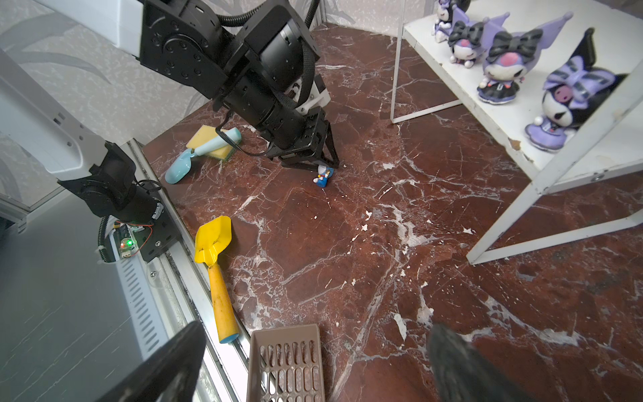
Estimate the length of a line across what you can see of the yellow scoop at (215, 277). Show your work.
True span ≈ 19.0 cm
Opposite edges: (211, 221), (220, 342)
Span in pixels = √((220 − 211)² + (342 − 221)²) = 121 px
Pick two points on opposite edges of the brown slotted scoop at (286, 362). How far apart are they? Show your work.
True span ≈ 8.6 cm
Opposite edges: (249, 362), (320, 362)
Span in pixels = 320 − 249 = 71 px
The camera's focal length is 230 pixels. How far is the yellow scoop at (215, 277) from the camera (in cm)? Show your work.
Depth = focal length × true span ÷ span in pixels = 230 × 19.0 ÷ 121 = 36.1 cm
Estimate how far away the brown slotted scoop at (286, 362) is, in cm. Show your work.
Depth = focal length × true span ÷ span in pixels = 230 × 8.6 ÷ 71 = 27.9 cm
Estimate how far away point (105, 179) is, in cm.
33.6
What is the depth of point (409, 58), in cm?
57.0
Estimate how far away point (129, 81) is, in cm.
58.2
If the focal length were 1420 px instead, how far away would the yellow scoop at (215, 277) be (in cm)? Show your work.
Depth = focal length × true span ÷ span in pixels = 1420 × 19.0 ÷ 121 = 223.0 cm
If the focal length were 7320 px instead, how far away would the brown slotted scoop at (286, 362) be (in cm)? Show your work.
Depth = focal length × true span ÷ span in pixels = 7320 × 8.6 ÷ 71 = 886.6 cm
